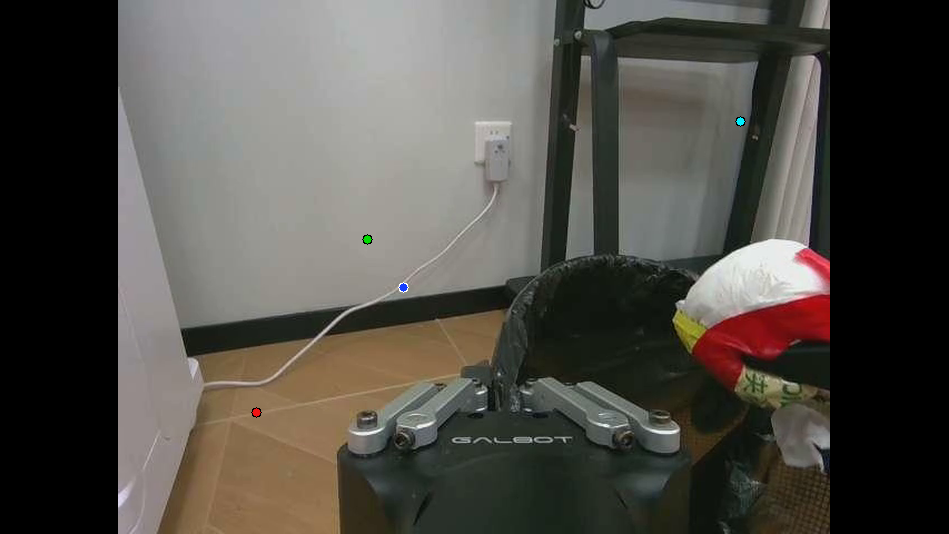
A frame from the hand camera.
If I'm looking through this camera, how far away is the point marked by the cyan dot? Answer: about 45.2 inches
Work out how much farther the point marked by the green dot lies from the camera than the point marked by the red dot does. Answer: about 8.1 inches
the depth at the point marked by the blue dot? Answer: about 38.7 inches
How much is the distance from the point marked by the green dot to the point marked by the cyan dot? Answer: about 40.0 inches
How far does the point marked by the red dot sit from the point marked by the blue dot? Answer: about 15.3 inches
